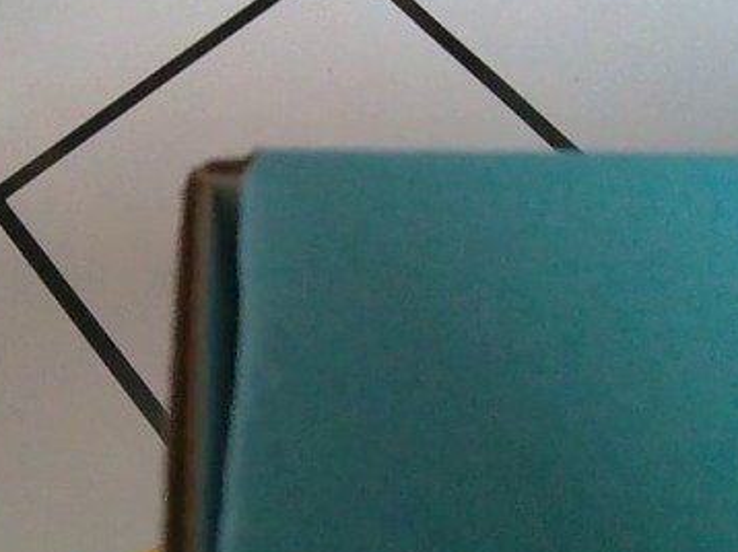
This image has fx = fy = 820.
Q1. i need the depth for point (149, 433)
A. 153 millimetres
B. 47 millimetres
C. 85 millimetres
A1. A.

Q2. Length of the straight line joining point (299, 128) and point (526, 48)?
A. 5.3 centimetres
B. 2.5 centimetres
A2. A.

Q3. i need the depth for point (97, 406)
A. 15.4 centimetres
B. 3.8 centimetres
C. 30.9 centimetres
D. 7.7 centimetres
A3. A.

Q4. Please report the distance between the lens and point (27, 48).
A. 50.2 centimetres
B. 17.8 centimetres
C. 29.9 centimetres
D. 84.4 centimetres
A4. B.

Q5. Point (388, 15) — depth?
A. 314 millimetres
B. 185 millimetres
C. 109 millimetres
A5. B.

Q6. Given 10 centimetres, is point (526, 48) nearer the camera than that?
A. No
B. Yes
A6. A.

